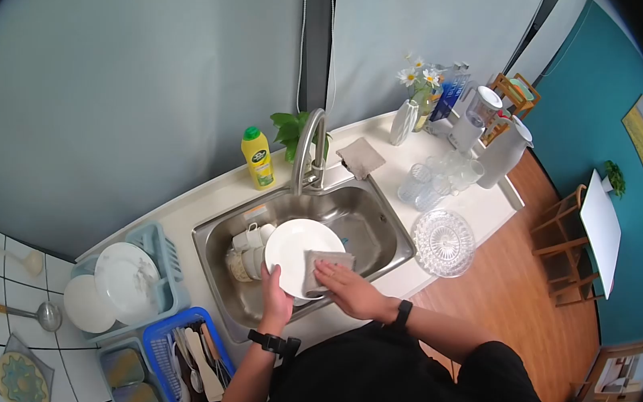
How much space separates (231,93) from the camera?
0.689 m

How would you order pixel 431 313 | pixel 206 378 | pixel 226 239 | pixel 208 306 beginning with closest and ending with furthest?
1. pixel 431 313
2. pixel 206 378
3. pixel 208 306
4. pixel 226 239

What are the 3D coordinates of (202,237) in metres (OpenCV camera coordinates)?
(-0.382, 0.114, 0.723)

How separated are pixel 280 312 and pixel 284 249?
0.145m

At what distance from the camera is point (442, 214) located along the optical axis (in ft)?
2.492

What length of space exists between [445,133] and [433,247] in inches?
19.53

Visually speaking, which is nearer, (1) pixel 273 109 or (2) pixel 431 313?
(2) pixel 431 313

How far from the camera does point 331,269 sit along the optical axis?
532 millimetres

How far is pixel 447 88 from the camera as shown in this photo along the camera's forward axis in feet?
2.548

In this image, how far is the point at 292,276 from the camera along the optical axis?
0.514 metres

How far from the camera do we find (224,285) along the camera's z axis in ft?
2.600

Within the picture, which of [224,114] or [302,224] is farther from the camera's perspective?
[224,114]

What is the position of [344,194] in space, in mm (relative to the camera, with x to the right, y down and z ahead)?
(76, -23, 818)

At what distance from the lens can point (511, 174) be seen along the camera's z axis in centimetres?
245.3

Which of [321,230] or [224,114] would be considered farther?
[224,114]

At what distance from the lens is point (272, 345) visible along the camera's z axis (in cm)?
42.0

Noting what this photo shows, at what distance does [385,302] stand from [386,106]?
0.892 meters

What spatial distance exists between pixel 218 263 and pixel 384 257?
59.2 centimetres

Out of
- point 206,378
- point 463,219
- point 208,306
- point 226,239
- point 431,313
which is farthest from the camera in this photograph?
point 226,239

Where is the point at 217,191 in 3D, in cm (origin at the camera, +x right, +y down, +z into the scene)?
(-33.4, -3.5, 75.1)

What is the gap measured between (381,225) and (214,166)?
2.277ft

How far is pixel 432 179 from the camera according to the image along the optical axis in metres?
0.680

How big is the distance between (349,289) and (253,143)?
41.6 centimetres
